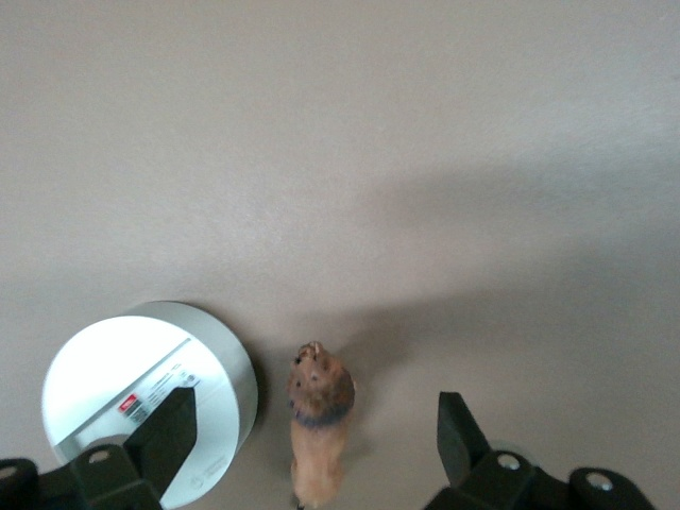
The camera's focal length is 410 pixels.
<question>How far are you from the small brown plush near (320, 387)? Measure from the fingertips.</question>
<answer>24 millimeters</answer>
